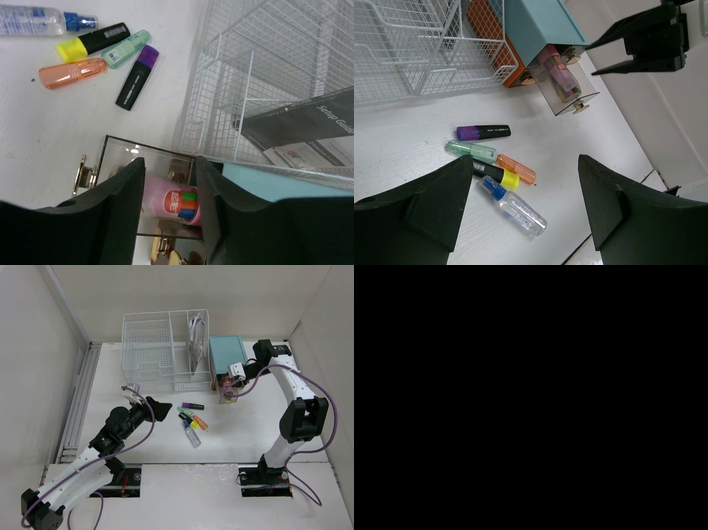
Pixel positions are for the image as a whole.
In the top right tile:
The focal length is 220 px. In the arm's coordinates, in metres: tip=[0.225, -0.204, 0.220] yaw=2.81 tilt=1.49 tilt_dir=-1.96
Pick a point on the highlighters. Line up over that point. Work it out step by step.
Highlighters: at (516, 169)
Where the gripper would land: (439, 217)
Offset right in the image ≈ 0.112 m
Offset up in the image ≈ 0.098 m
Image right, in the arm's axes = (cos(yaw), sin(yaw)) = (cos(2.81), sin(2.81)) = (-0.946, 0.326)
Image up, in the arm's axes = (-sin(yaw), cos(yaw)) = (-0.326, -0.946)
Move = offset right * image right + offset up * image up = 0.112 * (-0.946, 0.326) + 0.098 * (-0.326, -0.946) = (-0.138, -0.056) m
New position = tip + move = (0.225, -0.204) + (-0.138, -0.056) = (0.087, -0.260) m
Length of the move = sqrt((-0.138)^2 + (-0.056)^2) = 0.149 m
Lined up to begin with (within 0.02 m)? 0.149 >= 0.02, so no
